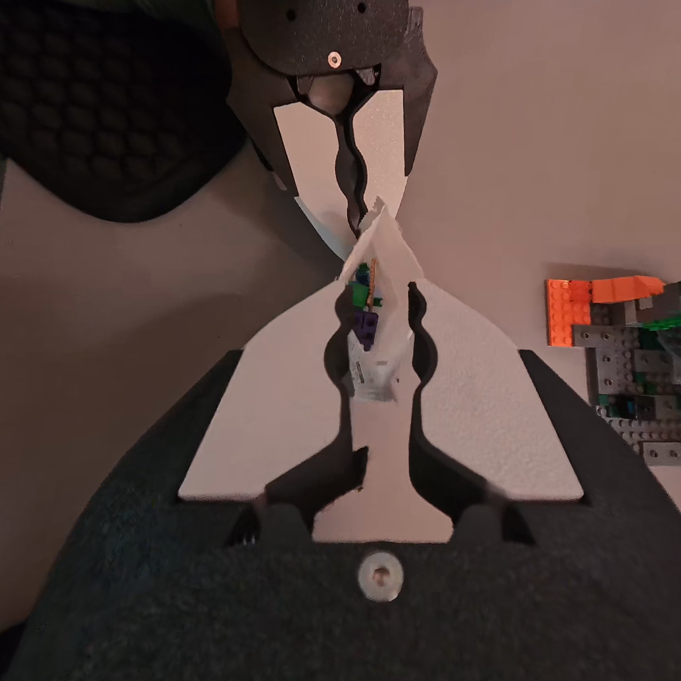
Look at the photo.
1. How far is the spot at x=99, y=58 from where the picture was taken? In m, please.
0.227
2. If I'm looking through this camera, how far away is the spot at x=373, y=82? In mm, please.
169
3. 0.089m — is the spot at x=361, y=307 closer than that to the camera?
no
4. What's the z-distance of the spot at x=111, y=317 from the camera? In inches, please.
9.2
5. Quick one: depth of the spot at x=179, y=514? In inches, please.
2.6
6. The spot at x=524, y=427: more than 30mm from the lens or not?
yes
